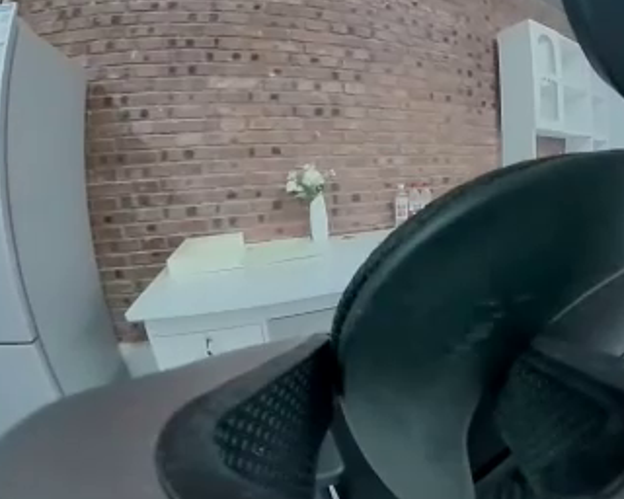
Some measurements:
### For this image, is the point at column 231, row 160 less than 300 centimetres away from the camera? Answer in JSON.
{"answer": true}

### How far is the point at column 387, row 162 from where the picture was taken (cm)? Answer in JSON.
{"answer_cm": 140.8}

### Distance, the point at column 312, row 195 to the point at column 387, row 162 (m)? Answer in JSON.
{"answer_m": 0.441}

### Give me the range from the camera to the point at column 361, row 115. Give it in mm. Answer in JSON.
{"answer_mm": 1326}

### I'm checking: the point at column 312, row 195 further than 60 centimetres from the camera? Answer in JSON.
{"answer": true}

